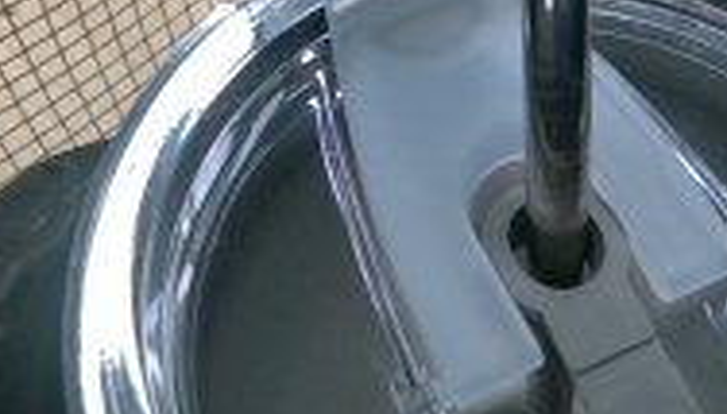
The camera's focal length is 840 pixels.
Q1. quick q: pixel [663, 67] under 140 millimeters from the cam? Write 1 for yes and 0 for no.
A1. 1

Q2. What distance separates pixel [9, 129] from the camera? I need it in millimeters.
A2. 458

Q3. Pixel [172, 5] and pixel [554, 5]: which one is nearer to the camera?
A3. pixel [554, 5]

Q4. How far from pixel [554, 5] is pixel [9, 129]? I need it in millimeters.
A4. 444

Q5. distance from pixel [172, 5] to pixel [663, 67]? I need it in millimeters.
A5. 440

